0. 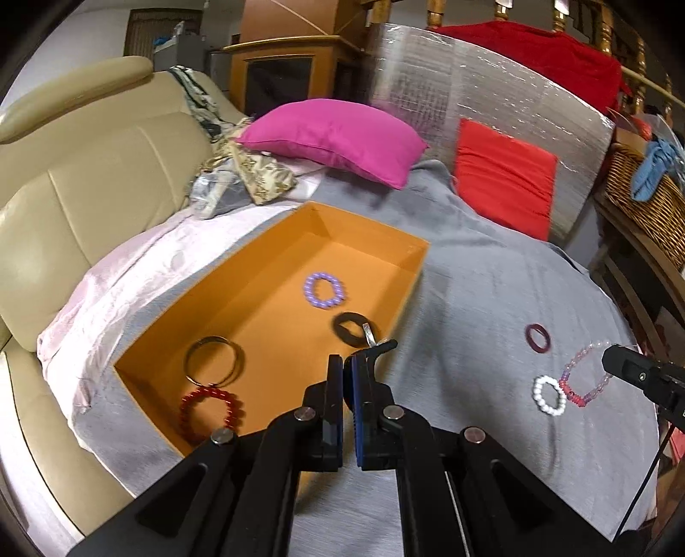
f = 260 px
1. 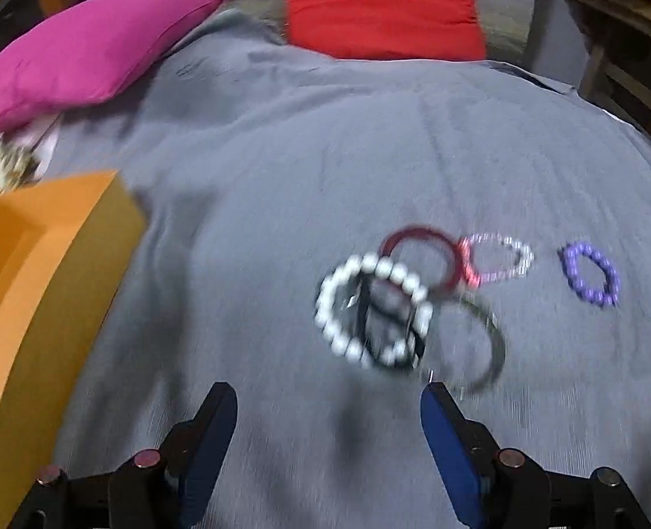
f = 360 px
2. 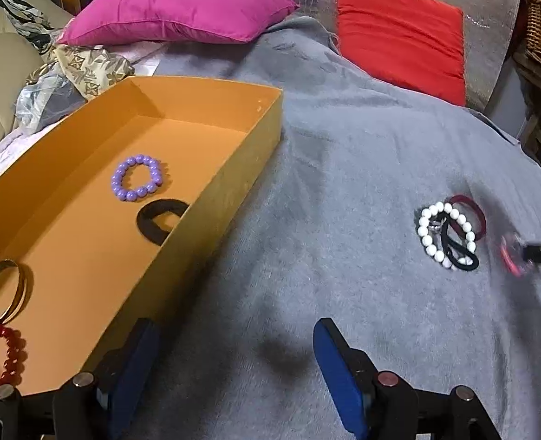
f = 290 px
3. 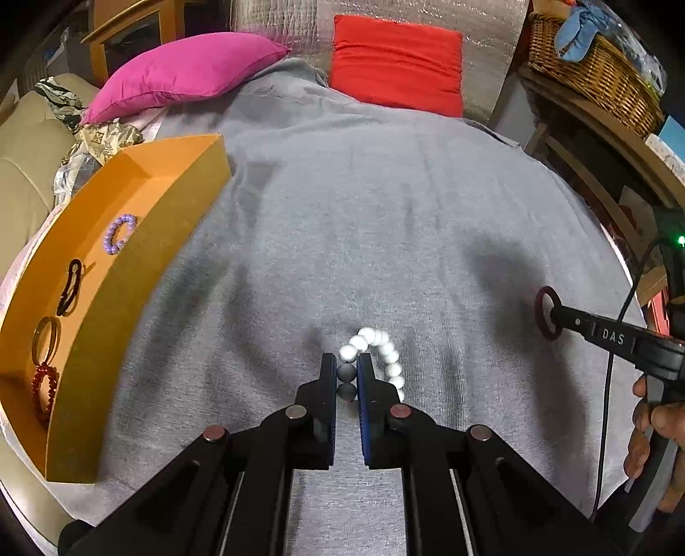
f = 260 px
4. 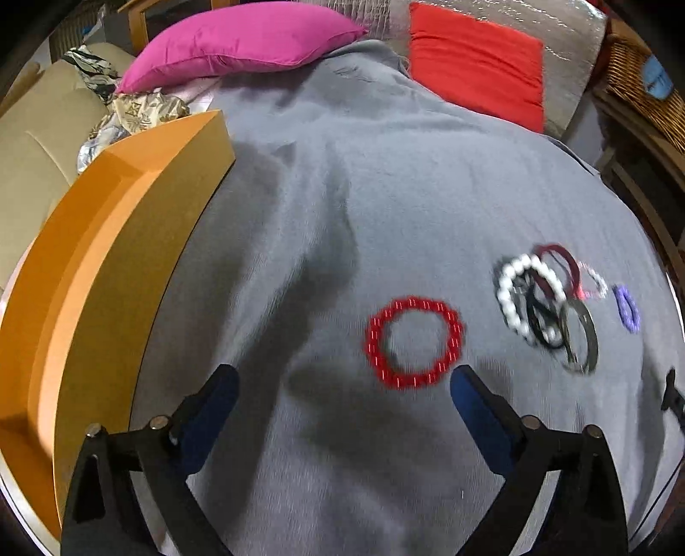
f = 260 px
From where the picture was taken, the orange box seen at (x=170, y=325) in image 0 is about 9.1 inches away.
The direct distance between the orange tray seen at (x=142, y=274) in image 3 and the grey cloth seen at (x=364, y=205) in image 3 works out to 8.6 inches.
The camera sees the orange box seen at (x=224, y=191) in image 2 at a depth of 7.2 inches.
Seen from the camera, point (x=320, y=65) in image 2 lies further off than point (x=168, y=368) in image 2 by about 12.7 inches.
